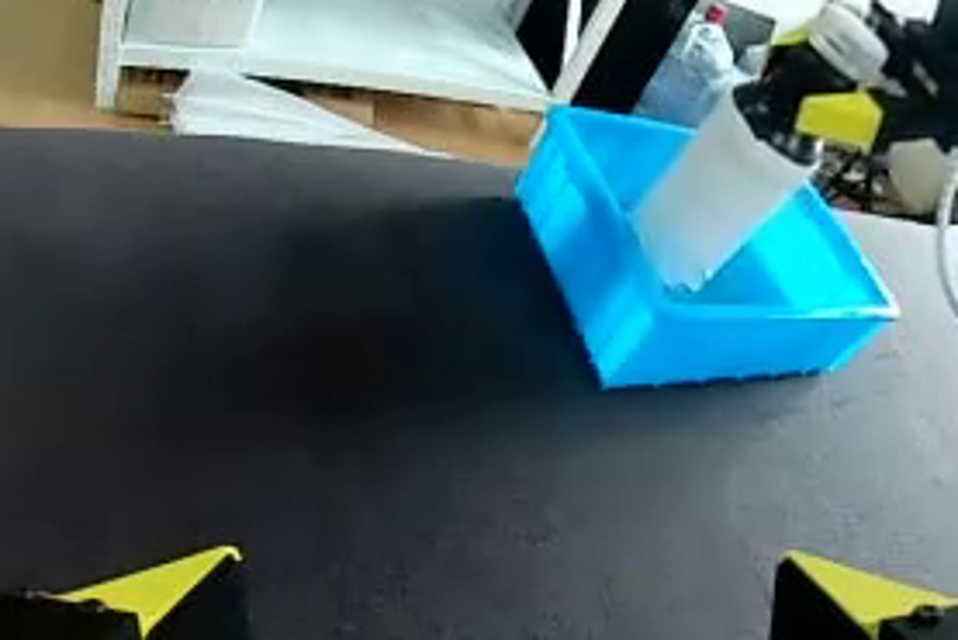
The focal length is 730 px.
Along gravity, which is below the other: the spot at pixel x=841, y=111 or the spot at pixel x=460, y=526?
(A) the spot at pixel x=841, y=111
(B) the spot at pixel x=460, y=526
B
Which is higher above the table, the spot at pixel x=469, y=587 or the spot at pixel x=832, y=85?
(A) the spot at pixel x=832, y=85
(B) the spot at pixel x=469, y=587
A
